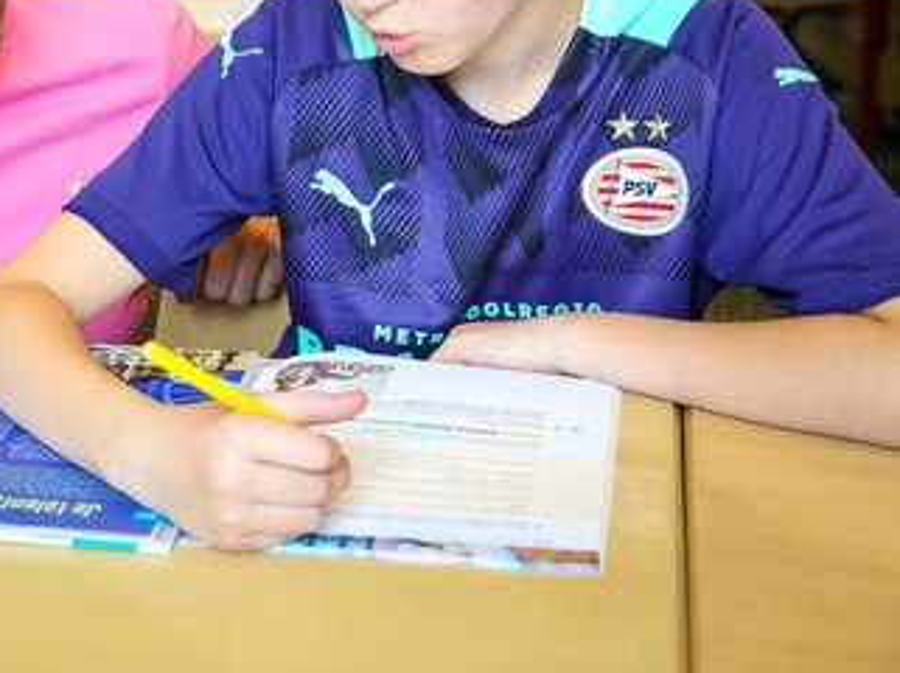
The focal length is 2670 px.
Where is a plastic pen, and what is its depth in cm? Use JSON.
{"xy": [208, 382], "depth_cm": 96.4}
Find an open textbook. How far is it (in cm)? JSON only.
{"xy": [18, 489], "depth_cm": 99.2}
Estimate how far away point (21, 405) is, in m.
1.033
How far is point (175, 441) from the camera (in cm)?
96.4
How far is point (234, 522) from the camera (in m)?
0.939
